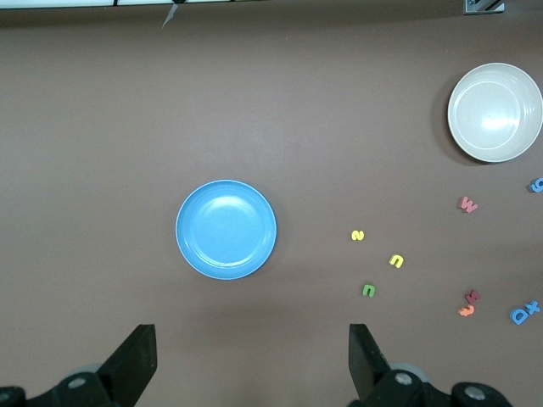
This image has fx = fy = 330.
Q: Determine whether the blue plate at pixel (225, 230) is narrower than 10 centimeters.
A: No.
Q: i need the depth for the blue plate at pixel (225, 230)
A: Roughly 666 millimeters from the viewpoint.
